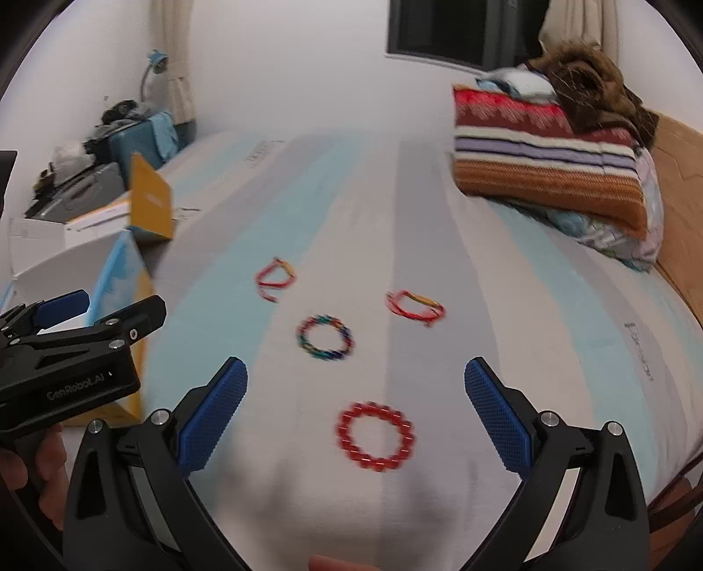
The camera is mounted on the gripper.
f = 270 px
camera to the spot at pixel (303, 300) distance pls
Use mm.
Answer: 360 millimetres.
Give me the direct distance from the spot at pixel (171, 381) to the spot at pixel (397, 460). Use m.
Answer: 0.263 metres.
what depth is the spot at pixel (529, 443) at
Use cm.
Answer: 5.7 centimetres.
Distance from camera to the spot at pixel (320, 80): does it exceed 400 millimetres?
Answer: Yes.
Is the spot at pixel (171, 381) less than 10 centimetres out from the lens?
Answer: No.
